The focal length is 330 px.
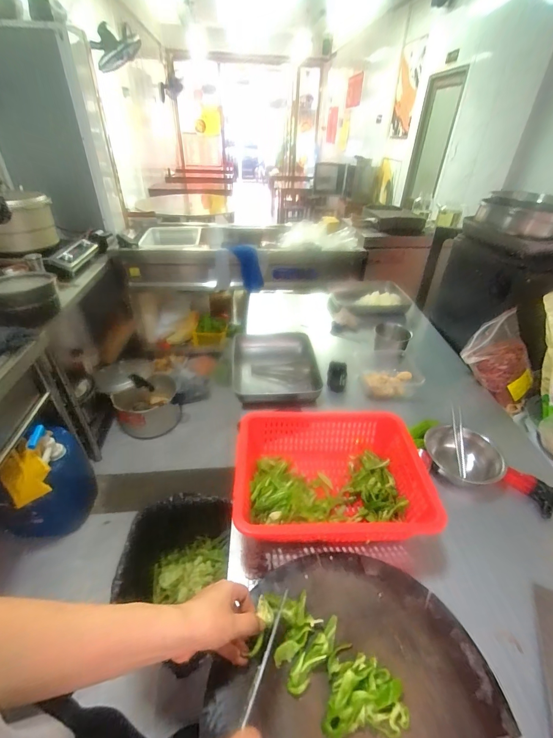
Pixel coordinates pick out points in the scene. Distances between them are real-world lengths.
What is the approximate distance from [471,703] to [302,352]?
2.708 ft

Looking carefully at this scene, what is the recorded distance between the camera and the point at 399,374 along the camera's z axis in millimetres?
919

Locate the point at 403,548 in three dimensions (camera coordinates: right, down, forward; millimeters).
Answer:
(219, 308, 572)

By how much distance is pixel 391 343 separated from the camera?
979 mm

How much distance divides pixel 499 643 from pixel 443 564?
112mm

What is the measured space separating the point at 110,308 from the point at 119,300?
72 millimetres

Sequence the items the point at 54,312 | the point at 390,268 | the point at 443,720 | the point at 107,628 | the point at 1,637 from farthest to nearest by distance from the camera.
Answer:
the point at 390,268 → the point at 54,312 → the point at 443,720 → the point at 107,628 → the point at 1,637

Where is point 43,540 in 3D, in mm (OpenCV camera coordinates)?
(-963, 708, 1376)

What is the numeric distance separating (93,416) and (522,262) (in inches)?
73.15

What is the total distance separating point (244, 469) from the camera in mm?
589

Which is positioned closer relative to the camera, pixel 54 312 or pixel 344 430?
pixel 344 430

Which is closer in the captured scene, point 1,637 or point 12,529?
point 1,637

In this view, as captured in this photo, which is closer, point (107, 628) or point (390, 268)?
point (107, 628)

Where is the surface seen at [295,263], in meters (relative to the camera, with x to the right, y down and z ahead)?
(0.108, -0.600, 1.901)

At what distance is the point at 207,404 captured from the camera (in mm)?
1920

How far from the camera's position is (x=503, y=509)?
638mm

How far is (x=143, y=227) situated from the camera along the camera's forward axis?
90.10 inches

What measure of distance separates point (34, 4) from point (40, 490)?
7.302 ft

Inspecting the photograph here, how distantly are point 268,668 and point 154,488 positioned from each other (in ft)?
4.557

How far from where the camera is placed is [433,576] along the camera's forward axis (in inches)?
21.41

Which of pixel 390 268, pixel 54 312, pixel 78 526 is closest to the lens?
pixel 54 312

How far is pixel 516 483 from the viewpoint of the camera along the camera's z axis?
669 mm

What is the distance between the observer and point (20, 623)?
0.287 m
